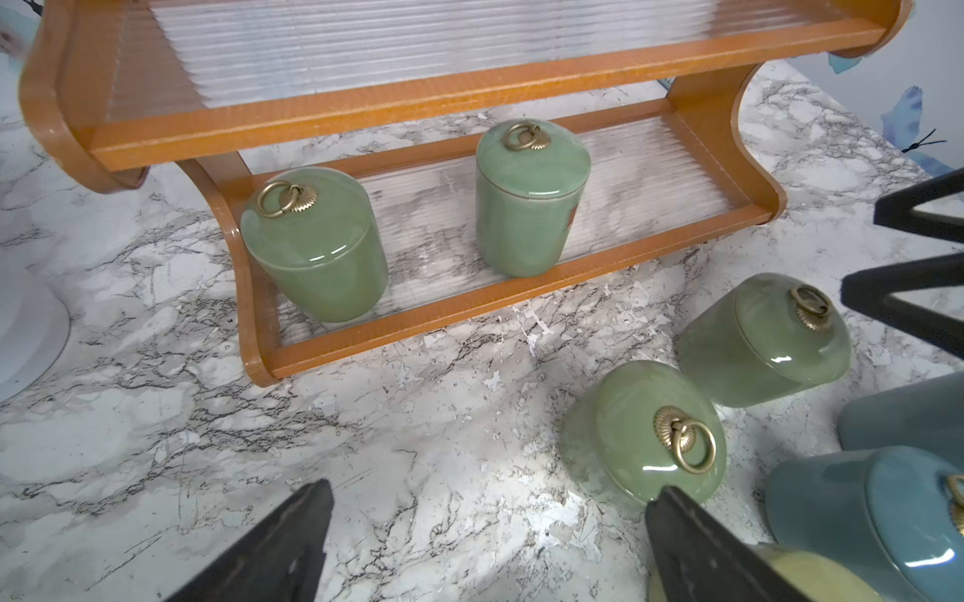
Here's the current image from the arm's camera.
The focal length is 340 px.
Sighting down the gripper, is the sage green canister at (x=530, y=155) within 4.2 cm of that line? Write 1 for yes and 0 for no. 0
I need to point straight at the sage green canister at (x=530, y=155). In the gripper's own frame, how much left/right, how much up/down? The in-plane displacement from the gripper axis to the sage green canister at (x=530, y=155) amounts to 2.9 cm right and 7.0 cm up.
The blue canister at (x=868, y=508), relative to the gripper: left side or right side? In this image, the blue canister at (x=868, y=508) sits on the gripper's right.
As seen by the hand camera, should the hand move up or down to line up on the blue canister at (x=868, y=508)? In the camera picture, the jaws need to travel toward the blue canister at (x=868, y=508) by going down.
